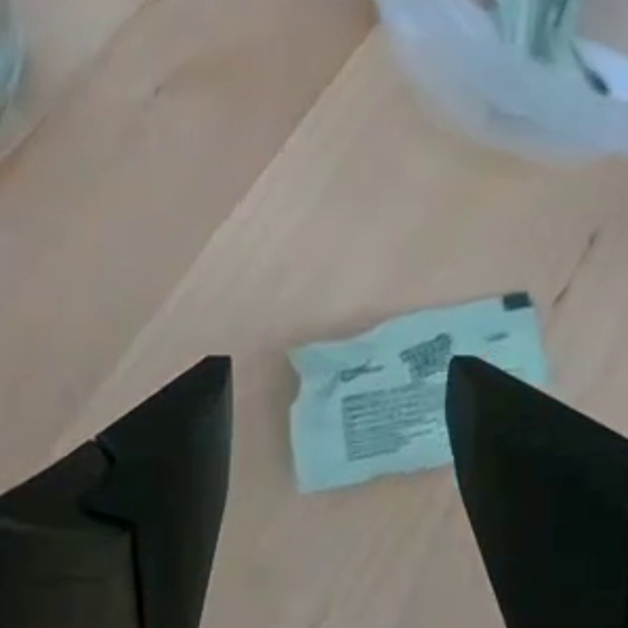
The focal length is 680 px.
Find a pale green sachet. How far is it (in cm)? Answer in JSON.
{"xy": [366, 412], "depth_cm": 14.6}
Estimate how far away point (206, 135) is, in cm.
15.3
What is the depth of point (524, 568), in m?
0.079
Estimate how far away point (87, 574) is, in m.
0.049
